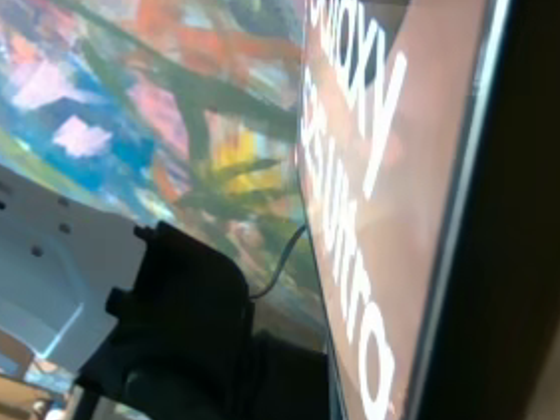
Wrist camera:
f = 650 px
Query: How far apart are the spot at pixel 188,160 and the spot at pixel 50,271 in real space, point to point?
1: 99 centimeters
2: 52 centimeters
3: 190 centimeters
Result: 1
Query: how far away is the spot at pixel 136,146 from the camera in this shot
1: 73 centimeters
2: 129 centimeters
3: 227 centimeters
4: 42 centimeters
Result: 2
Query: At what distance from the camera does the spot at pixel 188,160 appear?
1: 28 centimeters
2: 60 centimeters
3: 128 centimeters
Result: 3
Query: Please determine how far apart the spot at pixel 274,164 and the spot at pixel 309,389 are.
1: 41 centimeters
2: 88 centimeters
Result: 2
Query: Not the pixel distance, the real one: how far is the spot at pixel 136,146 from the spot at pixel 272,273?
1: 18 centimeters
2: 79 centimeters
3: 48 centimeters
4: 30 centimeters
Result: 3
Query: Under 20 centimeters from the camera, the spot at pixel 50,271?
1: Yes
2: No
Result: 2
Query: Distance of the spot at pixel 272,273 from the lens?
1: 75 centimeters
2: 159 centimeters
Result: 2
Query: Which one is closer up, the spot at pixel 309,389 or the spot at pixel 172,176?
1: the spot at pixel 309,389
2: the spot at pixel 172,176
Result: 1
